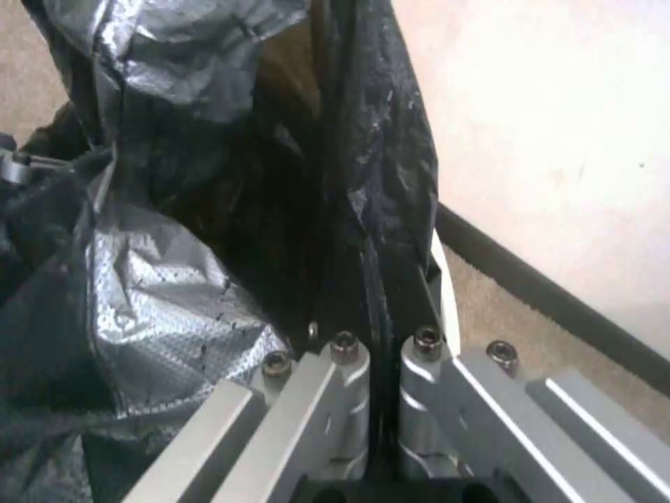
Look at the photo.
The estimated depth of point (464,300) from the camera is 566 mm.
The camera is separated from point (523,332) by 572 mm.
Point (486,143) and point (612,364) sit about 407 mm from each other.
From point (523,332) to point (49,82) it is 813 mm.
In this photo, of point (612,364) and point (486,143), the more distant one is point (612,364).
In the real scene, point (464,300) and point (544,205) are separated by 162 mm, point to point.
